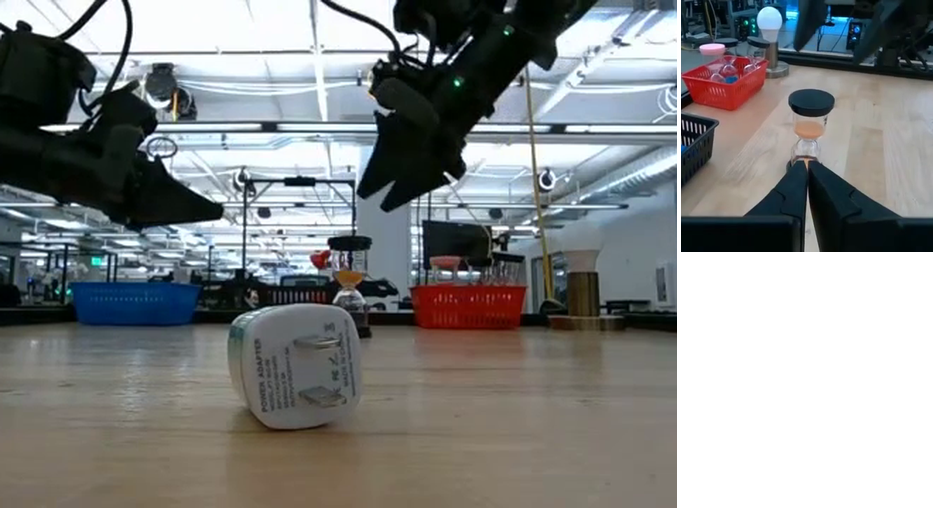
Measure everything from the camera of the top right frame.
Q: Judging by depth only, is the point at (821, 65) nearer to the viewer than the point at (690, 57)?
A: Yes.
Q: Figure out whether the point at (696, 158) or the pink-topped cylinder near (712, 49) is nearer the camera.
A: The point at (696, 158).
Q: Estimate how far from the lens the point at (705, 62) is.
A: 0.391 metres.
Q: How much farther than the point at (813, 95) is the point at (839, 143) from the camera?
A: 0.103 metres.
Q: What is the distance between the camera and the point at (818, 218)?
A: 0.082 metres.
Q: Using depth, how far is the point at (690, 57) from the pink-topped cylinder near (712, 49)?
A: 3.423 metres.
